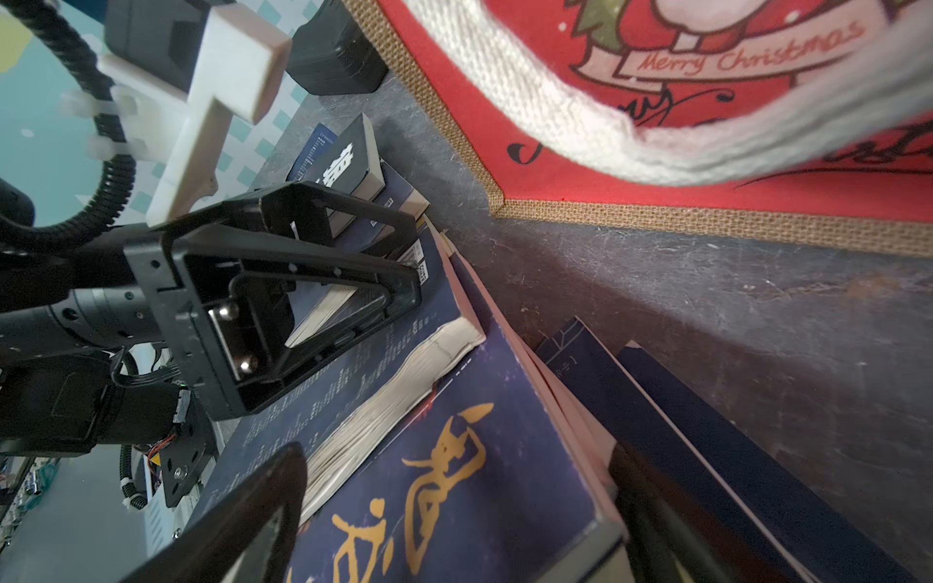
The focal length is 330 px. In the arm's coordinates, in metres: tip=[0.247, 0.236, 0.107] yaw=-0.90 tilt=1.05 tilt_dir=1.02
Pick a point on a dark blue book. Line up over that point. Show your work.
Dark blue book: at (831, 547)
Going straight down, the gripper lands at: (464, 469)
Offset right in the image ≈ 0.091 m
Offset up in the image ≈ -0.021 m
Image right, in the arm's axes = (cos(yaw), sin(yaw)) = (cos(-0.90), sin(-0.90)) = (0.622, -0.783)
Image up, in the arm's axes = (-sin(yaw), cos(yaw)) = (0.783, 0.622)
Move = offset right × image right + offset up × image up = 0.091 × (0.622, -0.783) + (-0.021) × (0.783, 0.622) = (0.040, -0.084) m
Goal = tip + move = (0.247, 0.236) + (0.040, -0.084) = (0.287, 0.152) m
Distance to move = √(0.040² + (-0.084)²) = 0.093 m
Lined up already (within 0.02 m)? 0.093 ≥ 0.02, so no
